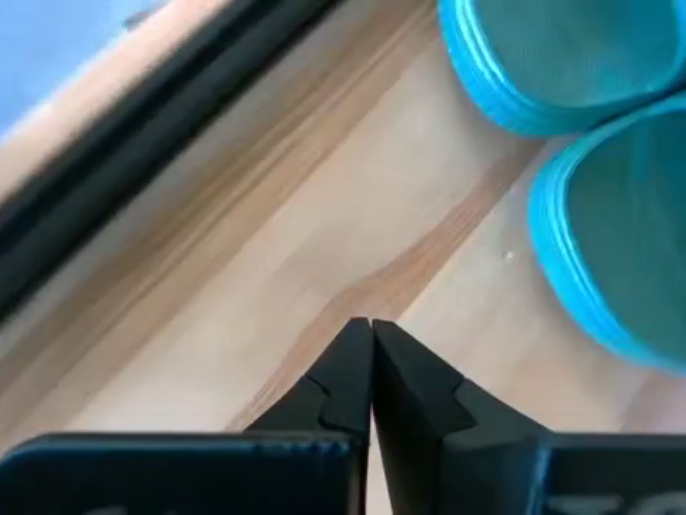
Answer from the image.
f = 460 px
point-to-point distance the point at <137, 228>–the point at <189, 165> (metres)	0.028
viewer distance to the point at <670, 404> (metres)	0.177
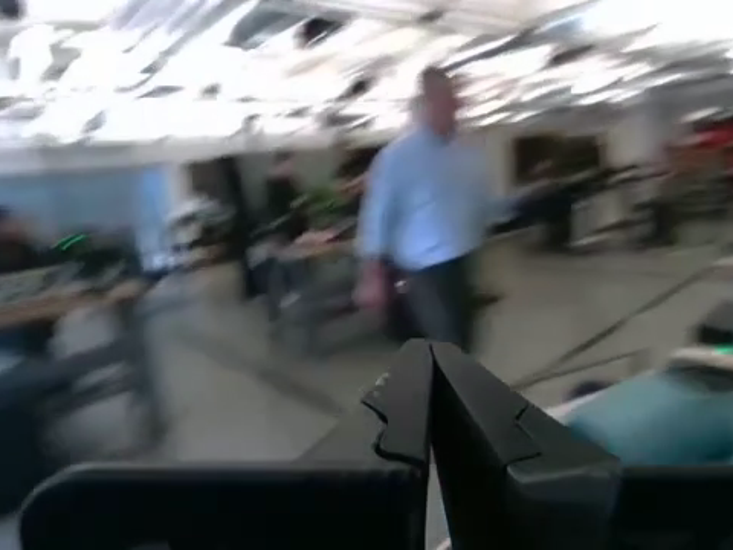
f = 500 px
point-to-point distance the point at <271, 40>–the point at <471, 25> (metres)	1.766
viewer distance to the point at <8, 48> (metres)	3.999
